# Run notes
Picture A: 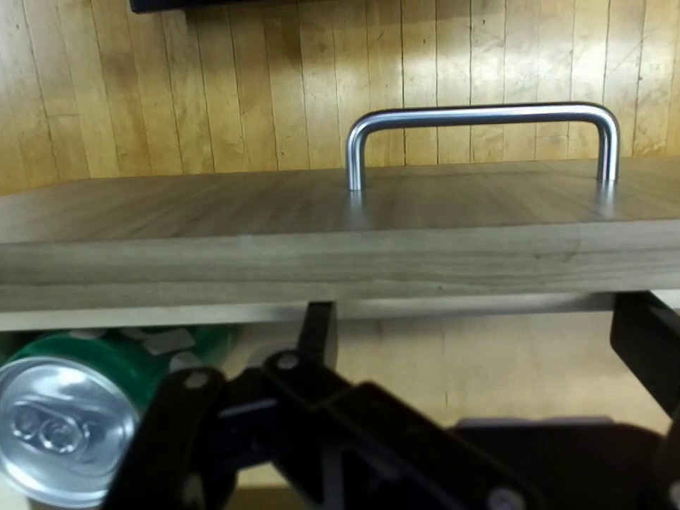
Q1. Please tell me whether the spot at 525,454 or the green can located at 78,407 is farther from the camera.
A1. The green can located at 78,407

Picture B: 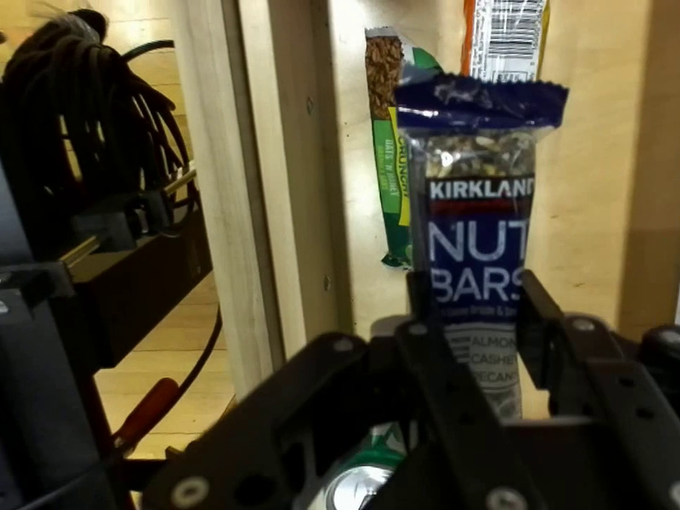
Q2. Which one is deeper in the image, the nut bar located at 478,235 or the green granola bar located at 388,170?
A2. The green granola bar

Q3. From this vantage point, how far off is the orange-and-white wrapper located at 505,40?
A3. Roughly 25.2 centimeters

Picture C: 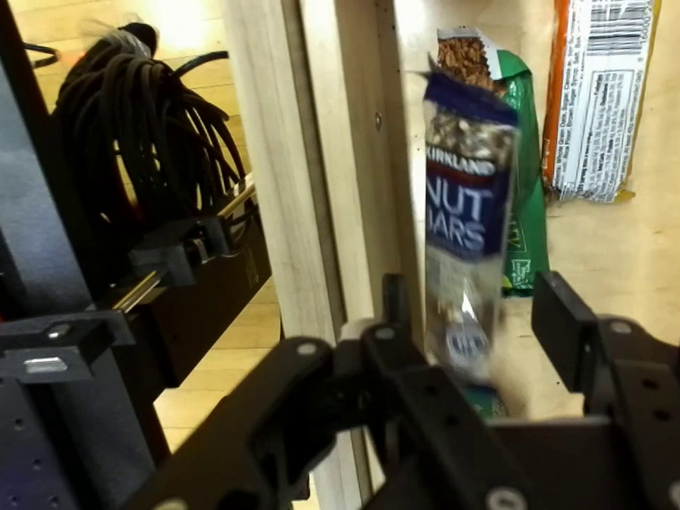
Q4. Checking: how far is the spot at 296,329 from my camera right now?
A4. Roughly 20.1 centimeters

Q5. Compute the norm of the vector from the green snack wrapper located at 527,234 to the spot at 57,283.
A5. Roughly 22.0 centimeters

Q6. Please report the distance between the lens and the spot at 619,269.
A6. Roughly 27.1 centimeters

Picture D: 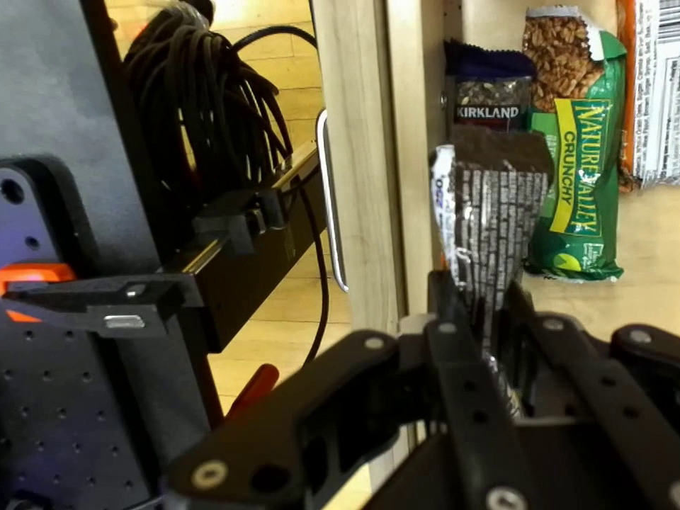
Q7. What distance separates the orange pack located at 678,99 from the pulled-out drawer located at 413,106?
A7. Roughly 12.6 centimeters

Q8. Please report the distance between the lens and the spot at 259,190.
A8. Roughly 30.3 centimeters

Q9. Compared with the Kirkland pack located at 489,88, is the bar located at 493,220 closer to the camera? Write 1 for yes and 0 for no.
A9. 1

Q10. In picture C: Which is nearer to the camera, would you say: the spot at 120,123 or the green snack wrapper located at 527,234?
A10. The green snack wrapper located at 527,234

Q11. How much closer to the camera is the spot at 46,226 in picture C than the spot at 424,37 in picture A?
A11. 63.0 centimeters

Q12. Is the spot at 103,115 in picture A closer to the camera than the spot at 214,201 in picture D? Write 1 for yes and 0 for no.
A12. 0

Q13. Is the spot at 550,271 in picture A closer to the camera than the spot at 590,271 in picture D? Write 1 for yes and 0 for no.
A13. 1

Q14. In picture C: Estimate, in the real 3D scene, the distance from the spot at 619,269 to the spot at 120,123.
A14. Roughly 29.2 centimeters

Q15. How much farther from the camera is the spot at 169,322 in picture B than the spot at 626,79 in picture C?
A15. 100.1 centimeters

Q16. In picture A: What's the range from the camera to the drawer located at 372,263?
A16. Roughly 14.6 centimeters

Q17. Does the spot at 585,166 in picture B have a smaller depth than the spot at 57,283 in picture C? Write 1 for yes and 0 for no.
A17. 0

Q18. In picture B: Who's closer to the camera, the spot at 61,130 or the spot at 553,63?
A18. The spot at 553,63

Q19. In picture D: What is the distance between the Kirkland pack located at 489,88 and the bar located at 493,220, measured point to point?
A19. Roughly 12.9 centimeters

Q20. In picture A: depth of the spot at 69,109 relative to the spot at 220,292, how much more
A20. Roughly 80.0 centimeters

